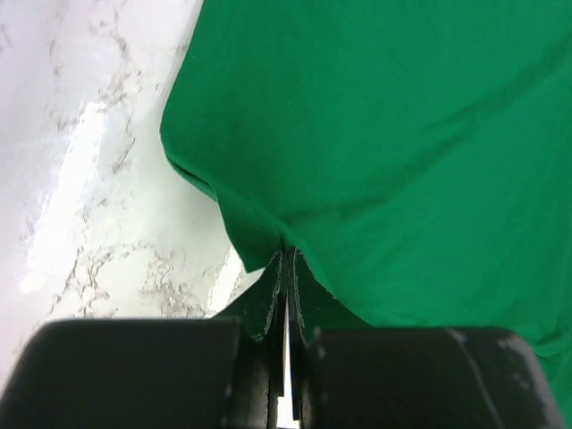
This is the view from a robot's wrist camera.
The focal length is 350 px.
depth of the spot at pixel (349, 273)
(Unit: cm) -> 24.1 centimeters
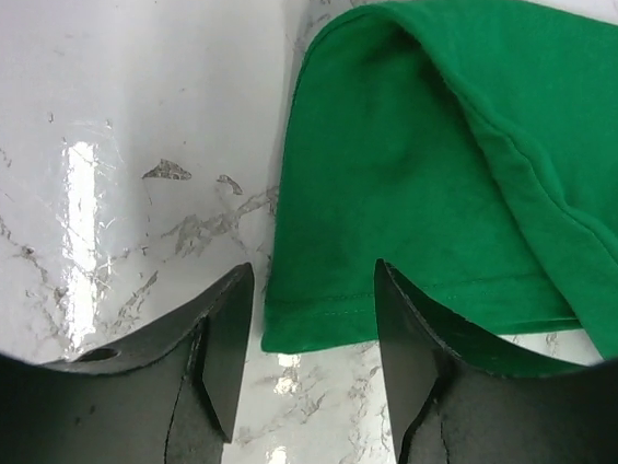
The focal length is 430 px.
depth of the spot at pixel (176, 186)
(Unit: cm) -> 13.9 centimeters
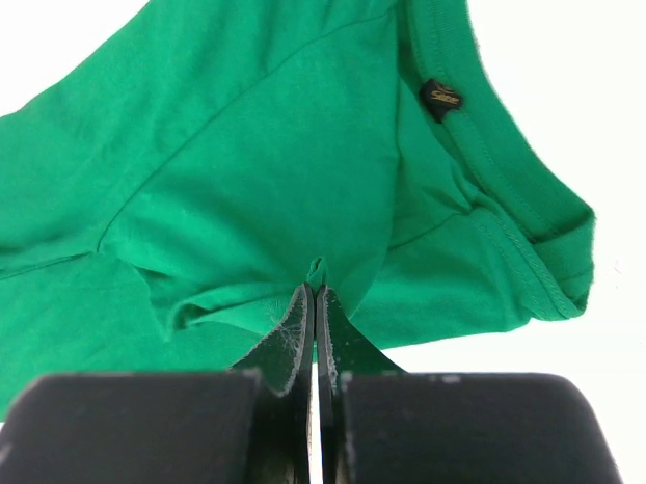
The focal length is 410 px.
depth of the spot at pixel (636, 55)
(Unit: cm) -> 15.7 centimeters
